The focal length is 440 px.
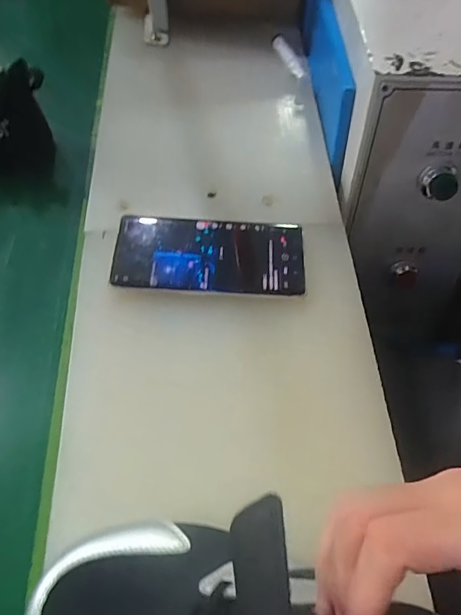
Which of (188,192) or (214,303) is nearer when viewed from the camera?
(214,303)

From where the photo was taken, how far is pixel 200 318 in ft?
1.186

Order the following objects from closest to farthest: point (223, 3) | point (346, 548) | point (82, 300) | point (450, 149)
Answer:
point (346, 548)
point (82, 300)
point (450, 149)
point (223, 3)

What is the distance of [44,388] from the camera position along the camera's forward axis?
37.7cm

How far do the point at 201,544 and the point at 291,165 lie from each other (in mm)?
340

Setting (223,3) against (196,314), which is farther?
(223,3)

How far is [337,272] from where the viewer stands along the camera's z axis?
0.378 m

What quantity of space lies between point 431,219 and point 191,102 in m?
0.282

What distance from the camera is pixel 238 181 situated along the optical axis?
42.3cm

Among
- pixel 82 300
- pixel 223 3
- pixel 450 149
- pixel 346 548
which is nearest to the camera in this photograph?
pixel 346 548

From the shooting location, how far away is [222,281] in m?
0.361

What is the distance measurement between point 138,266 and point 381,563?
10.86 inches

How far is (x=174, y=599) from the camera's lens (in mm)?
233

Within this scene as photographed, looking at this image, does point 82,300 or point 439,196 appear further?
point 439,196

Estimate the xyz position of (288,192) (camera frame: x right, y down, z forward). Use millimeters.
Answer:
(56, -109, 420)

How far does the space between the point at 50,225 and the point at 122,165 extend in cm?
9.9

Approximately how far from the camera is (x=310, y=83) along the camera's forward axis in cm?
50.9

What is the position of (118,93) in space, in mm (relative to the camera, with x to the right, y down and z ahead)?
(-125, -239, 494)

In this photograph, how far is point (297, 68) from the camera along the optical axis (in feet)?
1.643

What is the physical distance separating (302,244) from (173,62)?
28.8cm

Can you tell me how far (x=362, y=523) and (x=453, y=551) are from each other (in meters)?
0.034

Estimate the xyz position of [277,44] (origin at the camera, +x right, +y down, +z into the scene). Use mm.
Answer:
(56, -312, 524)

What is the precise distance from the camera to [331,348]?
1.195 feet
